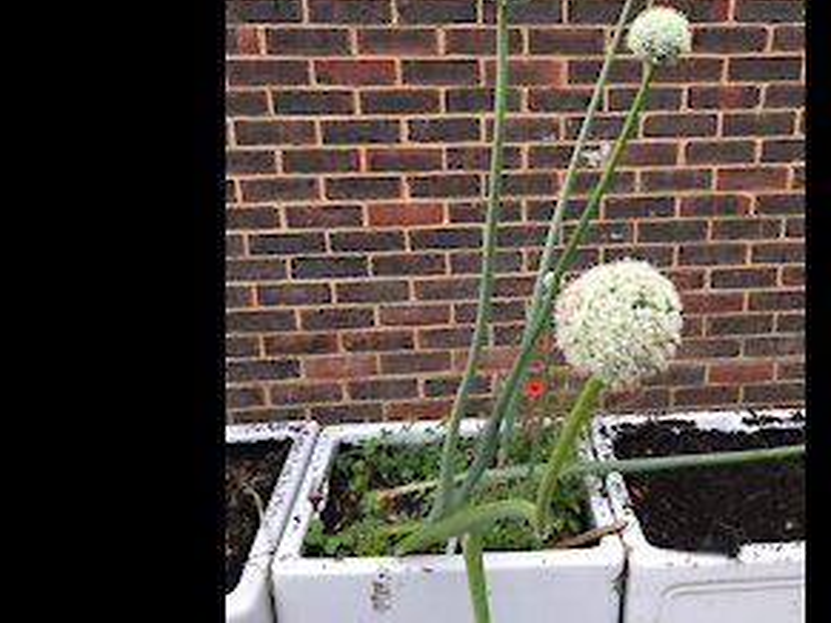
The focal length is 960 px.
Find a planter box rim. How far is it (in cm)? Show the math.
Location: (424, 561)
Endpoints: (295, 504), (612, 521)
Size in pixels = √((612 - 295)² + (521 - 504)²) = 317 px
Physical size ≈ 67.1 cm
Depth = focal length · physical size / size in pixels = 960 · 67.1 / 317 = 203.2 cm
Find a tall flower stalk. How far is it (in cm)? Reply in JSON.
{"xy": [555, 227], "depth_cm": 172.4}
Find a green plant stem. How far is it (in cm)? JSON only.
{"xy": [586, 132], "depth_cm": 186.9}
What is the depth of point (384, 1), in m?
2.352
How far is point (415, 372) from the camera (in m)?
2.705
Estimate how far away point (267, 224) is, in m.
2.521
